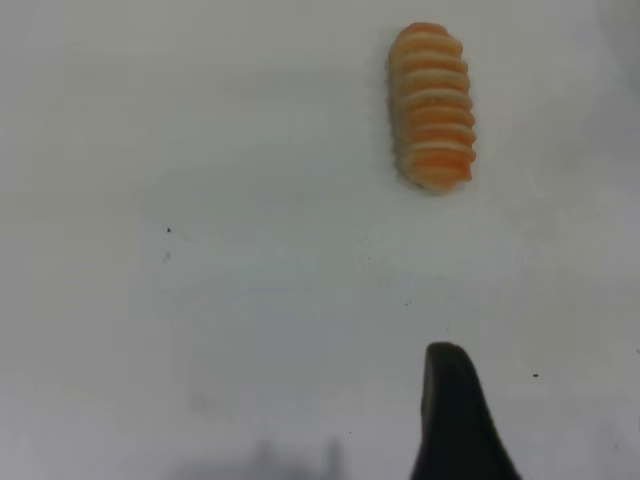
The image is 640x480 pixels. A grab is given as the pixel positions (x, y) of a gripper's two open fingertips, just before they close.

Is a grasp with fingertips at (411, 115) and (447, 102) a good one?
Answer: No

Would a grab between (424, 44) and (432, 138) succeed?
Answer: No

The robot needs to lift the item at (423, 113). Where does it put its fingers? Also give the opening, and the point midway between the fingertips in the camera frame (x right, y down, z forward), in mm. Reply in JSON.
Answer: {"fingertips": [[380, 112], [479, 110]], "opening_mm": 83, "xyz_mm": [86, -114, 512]}

